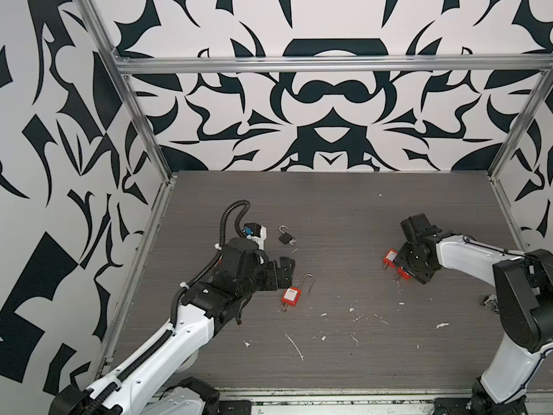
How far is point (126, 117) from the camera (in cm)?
106.2
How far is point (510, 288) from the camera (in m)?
0.505
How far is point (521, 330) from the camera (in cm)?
50.2
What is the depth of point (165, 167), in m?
1.250
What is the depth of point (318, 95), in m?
1.062
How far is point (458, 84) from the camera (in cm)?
103.7
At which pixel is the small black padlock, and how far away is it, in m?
(285, 237), 1.066 m
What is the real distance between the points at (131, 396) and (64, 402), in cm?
7.1
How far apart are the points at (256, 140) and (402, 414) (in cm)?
89.8
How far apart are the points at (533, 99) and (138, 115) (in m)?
1.203
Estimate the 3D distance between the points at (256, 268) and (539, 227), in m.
0.864
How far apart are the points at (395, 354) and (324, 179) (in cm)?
64.3
